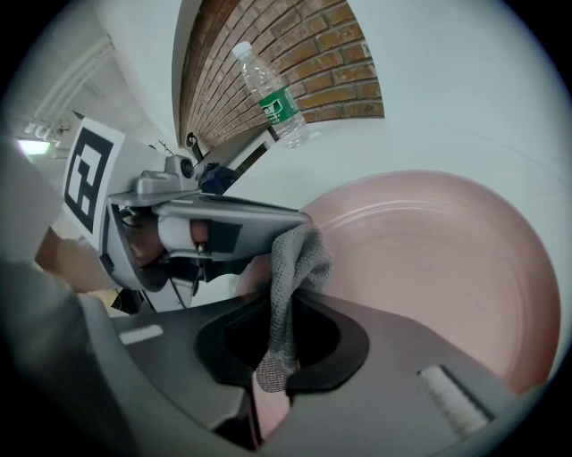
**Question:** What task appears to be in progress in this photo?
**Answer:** Two grippers appear to be handling a grey cloth at a pink plate, possibly to wipe it.

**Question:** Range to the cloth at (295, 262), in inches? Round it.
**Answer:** That's 4 inches.

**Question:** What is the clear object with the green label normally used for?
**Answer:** It is normally used for holding drinking water or another beverage.

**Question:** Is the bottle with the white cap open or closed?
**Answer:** Closed

